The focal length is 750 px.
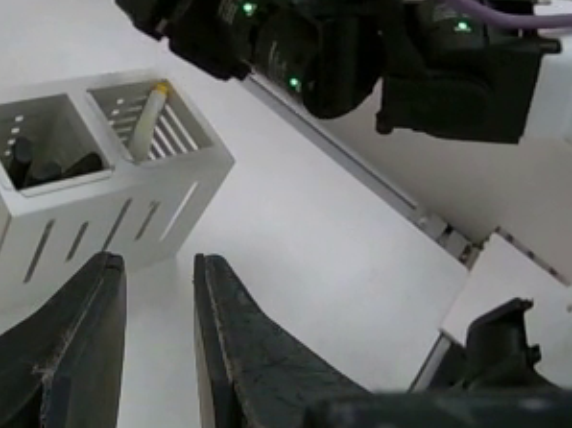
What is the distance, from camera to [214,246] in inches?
26.85

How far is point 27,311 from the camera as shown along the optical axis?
55.6 centimetres

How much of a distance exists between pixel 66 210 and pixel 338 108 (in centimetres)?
19.2

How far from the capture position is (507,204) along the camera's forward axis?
869 millimetres

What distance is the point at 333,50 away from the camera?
0.391m

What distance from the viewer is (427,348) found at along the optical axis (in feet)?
2.389

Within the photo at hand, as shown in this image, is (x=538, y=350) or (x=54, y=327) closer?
(x=54, y=327)

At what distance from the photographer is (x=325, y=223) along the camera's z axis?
773 millimetres

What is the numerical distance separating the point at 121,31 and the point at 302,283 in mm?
351

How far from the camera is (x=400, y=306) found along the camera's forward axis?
0.747 metres

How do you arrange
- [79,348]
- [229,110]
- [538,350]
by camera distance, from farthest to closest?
[229,110], [538,350], [79,348]

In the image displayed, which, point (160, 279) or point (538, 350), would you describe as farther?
point (160, 279)

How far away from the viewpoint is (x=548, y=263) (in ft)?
2.898

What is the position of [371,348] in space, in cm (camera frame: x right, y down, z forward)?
(7.4, 12.0, 69.6)

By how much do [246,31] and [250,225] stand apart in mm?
317

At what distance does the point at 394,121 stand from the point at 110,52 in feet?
1.547

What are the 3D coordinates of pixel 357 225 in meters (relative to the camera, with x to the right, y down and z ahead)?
(0.072, 0.011, 0.796)

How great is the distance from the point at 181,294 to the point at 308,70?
292 millimetres

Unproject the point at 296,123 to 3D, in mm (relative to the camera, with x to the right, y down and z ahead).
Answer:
(10, -105, 878)

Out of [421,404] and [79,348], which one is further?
[79,348]

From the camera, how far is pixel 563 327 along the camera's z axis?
53.9cm

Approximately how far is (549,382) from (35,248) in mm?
365

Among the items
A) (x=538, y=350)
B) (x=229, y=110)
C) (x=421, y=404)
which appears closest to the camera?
(x=421, y=404)
